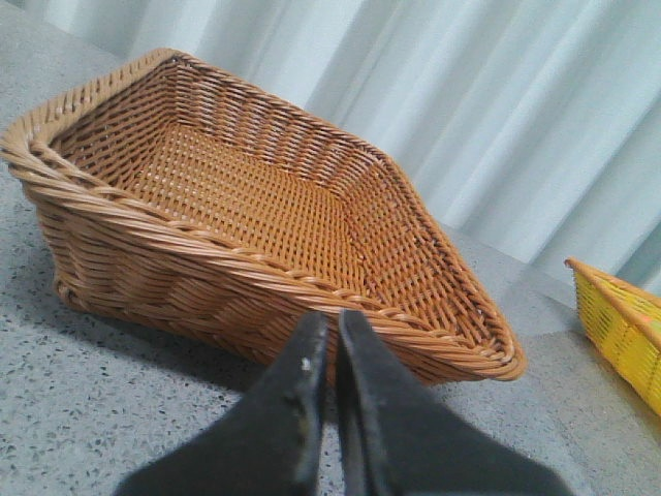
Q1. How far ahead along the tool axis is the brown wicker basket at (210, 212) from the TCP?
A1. 8.4 inches.

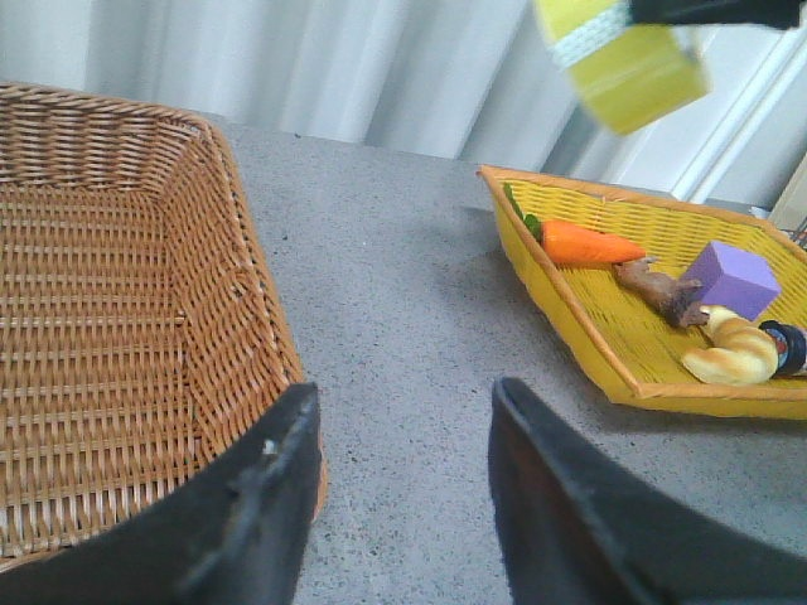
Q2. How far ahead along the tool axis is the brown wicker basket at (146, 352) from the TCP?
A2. 8.2 inches.

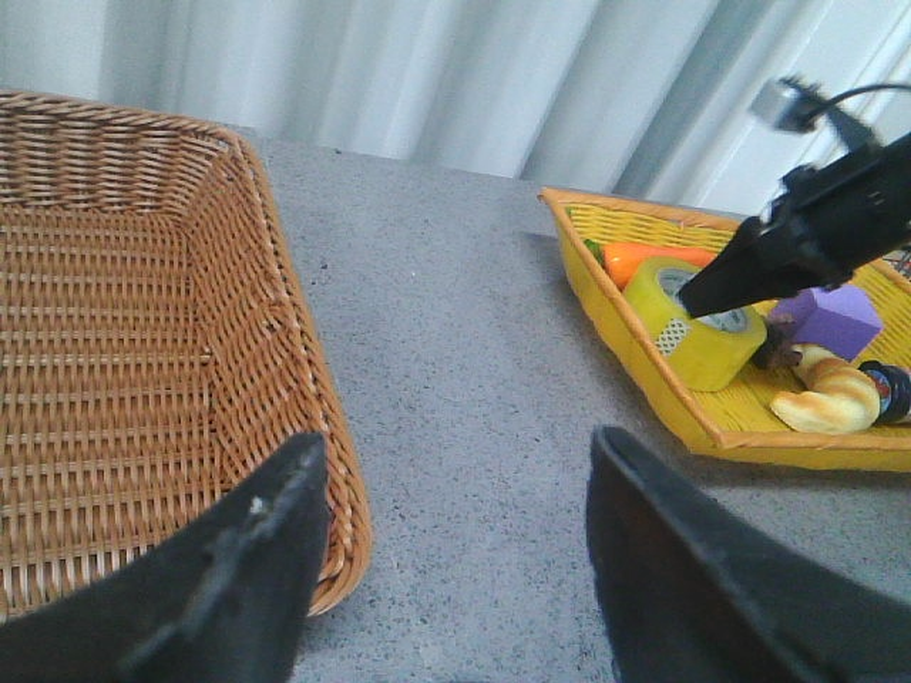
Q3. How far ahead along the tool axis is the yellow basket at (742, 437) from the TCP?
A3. 10.2 inches.

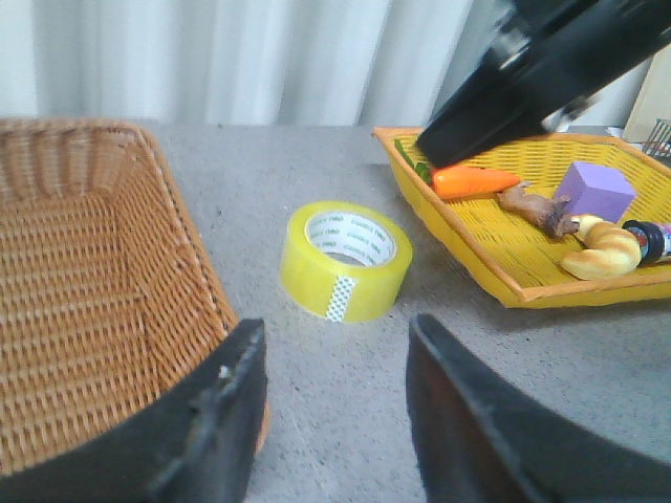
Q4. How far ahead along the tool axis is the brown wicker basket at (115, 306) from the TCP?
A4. 8.7 inches.

